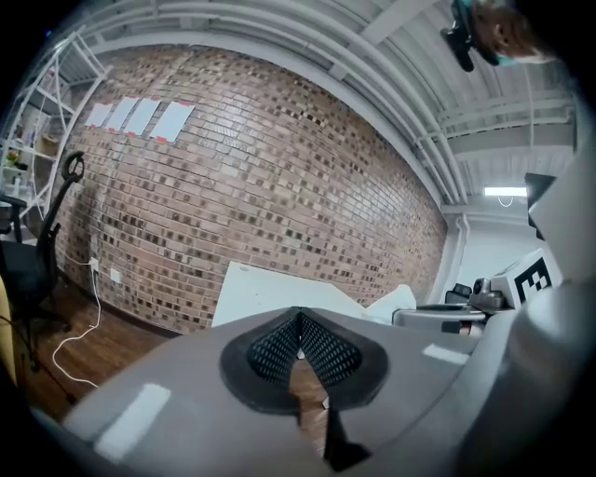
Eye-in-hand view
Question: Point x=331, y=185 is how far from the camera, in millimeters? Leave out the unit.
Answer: 1023

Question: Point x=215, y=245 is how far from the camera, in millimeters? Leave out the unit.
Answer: 787

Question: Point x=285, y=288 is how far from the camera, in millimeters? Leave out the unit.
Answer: 726

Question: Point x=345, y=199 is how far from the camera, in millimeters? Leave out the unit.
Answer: 1085

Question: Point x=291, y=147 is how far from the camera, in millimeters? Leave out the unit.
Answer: 876

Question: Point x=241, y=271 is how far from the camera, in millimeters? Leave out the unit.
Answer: 725

